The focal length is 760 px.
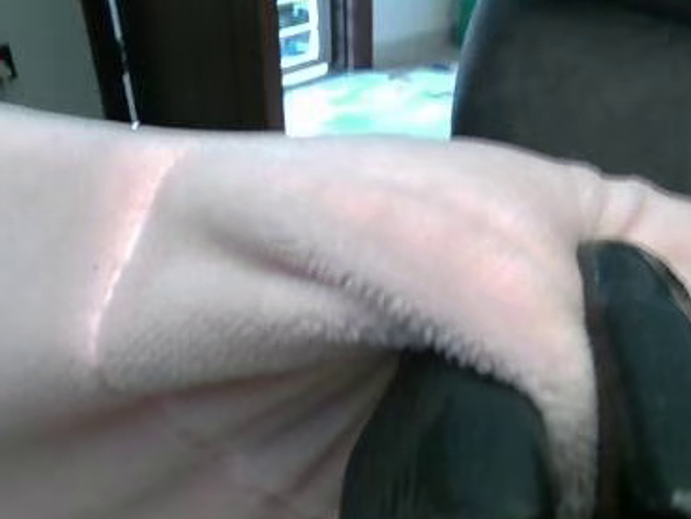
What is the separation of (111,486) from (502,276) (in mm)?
57

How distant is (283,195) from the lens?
0.08m

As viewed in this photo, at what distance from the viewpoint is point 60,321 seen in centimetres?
8.9

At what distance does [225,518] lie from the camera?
0.09m

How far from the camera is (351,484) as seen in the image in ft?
0.20

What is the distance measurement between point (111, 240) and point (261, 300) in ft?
0.09

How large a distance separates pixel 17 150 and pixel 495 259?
0.07 m

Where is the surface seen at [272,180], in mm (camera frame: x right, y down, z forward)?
(-7, -8, 82)

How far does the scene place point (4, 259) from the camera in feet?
0.32

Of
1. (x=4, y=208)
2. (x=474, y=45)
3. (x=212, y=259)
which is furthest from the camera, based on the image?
(x=474, y=45)

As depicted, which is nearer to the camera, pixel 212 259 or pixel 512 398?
pixel 512 398

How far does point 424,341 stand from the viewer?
0.07m

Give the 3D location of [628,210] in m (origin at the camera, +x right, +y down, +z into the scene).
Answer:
(0.041, -0.007, 0.106)

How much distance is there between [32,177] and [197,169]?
0.088 feet

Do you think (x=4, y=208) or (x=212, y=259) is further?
(x=4, y=208)

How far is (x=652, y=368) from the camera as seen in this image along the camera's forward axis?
0.06 metres

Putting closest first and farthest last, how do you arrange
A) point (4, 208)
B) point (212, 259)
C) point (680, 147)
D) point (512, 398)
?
point (512, 398)
point (212, 259)
point (4, 208)
point (680, 147)

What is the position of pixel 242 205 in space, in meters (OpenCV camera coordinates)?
(-0.010, -0.006, 0.080)

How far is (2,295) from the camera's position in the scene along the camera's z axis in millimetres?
94

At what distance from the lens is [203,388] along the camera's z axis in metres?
0.08

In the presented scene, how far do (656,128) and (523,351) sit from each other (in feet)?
2.17

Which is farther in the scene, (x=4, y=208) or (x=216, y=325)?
(x=4, y=208)
